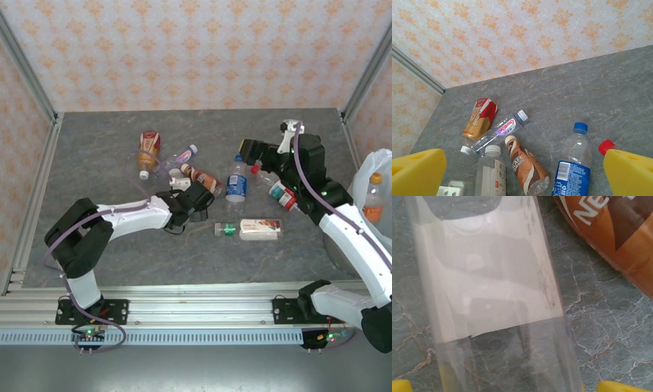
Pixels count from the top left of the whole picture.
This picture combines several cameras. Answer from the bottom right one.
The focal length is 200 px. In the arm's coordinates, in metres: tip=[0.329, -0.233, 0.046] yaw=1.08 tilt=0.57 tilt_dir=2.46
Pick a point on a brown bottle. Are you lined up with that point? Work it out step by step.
Brown bottle: at (625, 238)
Where the gripper would land: (498, 377)
Offset right in the image ≈ 0.058 m
Offset up in the image ≈ 0.071 m
Image right, in the arm's axes = (cos(yaw), sin(yaw)) = (cos(1.08), sin(1.08)) = (0.471, 0.882)
Image up, in the arm's axes = (-sin(yaw), cos(yaw)) = (-0.882, 0.471)
Move = offset right · image right + offset up · image up = 0.058 · (0.471, 0.882) + 0.071 · (-0.882, 0.471) = (-0.035, 0.085) m
New position = tip + move = (0.329, -0.233) + (-0.035, 0.085) = (0.294, -0.148) m
Distance to move = √((-0.035)² + 0.085²) = 0.092 m
Lined up (within 0.02 m)? 0.092 ≥ 0.02, so no
